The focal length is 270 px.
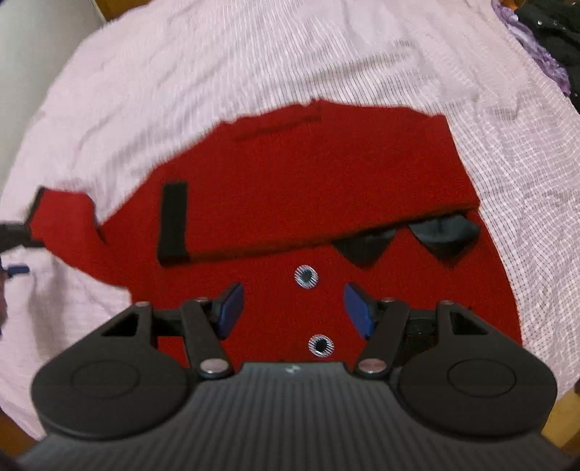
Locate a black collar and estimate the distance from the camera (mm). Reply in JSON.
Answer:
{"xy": [442, 232], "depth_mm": 260}

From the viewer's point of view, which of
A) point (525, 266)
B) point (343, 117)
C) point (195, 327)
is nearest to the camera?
point (195, 327)

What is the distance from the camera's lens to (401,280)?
0.821 ft

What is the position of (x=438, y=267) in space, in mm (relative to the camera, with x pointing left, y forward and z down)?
(-147, 249, 31)

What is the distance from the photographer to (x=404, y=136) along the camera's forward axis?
31.0 cm

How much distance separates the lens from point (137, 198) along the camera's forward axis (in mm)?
336

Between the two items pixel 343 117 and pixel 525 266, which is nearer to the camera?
pixel 525 266

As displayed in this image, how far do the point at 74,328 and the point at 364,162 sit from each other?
0.456 metres

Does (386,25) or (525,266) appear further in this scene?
(386,25)

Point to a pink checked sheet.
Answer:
(253, 62)

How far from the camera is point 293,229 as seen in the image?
0.285m

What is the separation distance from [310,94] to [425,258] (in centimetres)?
27.8

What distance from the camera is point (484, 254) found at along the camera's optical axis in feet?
0.804

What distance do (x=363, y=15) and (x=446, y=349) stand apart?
0.641 meters

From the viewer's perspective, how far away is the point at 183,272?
0.288 m

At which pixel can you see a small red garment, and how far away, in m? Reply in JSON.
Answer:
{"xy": [319, 181], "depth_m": 0.305}

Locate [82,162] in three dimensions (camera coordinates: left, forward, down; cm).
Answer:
(43.9, 41.3, -15.3)

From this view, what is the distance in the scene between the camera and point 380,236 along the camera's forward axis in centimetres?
27.0

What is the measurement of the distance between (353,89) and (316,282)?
0.291 meters

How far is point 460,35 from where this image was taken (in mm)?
373
